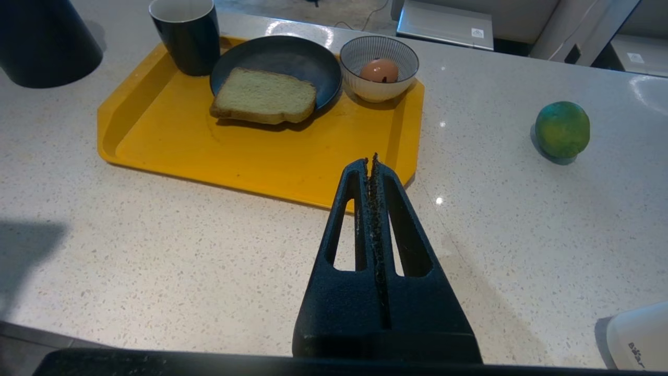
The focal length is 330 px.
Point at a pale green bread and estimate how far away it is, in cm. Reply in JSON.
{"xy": [263, 97], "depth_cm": 46.6}
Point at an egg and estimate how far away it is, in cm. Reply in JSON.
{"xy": [379, 71], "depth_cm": 49.5}
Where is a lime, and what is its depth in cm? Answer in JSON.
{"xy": [562, 121], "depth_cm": 43.0}
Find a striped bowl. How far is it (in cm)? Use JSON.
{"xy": [365, 48], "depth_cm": 51.2}
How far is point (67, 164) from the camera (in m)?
0.428
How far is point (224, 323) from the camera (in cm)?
32.7
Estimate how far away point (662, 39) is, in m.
1.672
